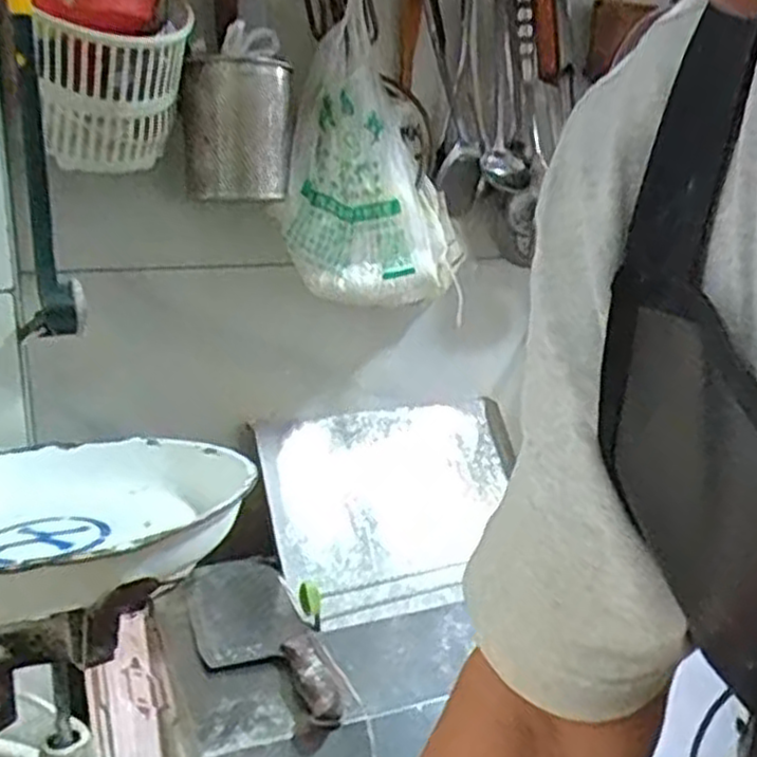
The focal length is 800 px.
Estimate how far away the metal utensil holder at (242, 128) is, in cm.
80.2
